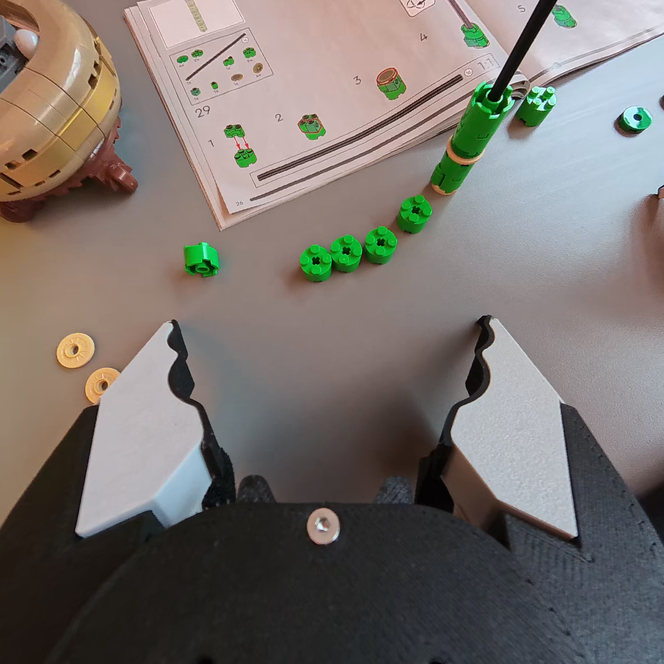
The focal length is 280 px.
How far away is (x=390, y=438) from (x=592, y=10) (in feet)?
0.96

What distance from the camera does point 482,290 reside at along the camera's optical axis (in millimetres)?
144

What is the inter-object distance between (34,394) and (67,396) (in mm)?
17

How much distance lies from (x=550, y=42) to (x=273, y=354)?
9.79 inches

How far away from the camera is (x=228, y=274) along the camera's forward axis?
0.15m

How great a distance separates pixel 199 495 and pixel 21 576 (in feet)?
0.10

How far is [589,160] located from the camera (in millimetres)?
157

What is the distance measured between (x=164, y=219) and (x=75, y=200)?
5.3 centimetres

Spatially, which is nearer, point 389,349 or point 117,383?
point 117,383

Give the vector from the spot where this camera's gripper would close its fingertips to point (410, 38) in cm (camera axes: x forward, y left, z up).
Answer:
(0.9, -4.6, 15.6)

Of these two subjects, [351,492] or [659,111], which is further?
[659,111]

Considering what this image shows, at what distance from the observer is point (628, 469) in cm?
12.5

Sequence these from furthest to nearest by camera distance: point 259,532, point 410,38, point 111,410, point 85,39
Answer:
point 410,38
point 85,39
point 111,410
point 259,532

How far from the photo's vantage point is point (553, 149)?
160 millimetres

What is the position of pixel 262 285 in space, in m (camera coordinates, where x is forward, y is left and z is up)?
(0.147, 0.037, 0.025)

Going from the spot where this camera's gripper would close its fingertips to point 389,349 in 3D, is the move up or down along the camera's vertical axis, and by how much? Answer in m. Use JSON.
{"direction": "down", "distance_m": 0.023}

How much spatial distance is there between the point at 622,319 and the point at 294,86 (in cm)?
22.4

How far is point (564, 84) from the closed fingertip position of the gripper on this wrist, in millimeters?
196

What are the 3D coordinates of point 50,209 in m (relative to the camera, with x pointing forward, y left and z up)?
(0.158, 0.160, 0.069)

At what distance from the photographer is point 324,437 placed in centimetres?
13.1

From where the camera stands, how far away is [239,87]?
17.2cm

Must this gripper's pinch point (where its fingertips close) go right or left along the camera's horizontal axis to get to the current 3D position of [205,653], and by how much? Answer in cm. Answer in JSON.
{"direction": "left", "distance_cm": 1.6}

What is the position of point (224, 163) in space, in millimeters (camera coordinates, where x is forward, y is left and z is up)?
(161, 62, 98)

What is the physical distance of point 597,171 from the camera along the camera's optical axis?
15.6cm

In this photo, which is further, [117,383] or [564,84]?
[564,84]

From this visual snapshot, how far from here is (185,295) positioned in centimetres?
14.7

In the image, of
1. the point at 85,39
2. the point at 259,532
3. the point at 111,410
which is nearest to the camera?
the point at 259,532
